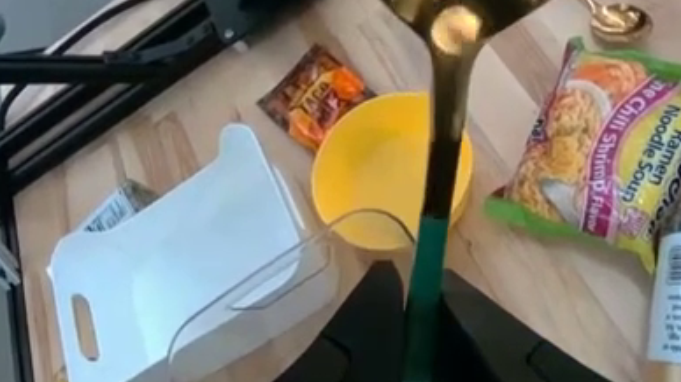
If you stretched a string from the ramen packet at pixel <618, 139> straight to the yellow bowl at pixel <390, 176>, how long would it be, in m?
My estimate is 0.162 m.
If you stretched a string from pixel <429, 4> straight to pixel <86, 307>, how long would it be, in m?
My estimate is 0.444 m.
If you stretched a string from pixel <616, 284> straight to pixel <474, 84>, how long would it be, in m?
My estimate is 0.187 m.
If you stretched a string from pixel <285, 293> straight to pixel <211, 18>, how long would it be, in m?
My estimate is 0.335 m.
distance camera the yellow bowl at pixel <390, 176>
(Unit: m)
It's 0.433 m away.
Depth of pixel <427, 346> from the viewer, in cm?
I'd estimate 9.1 cm.
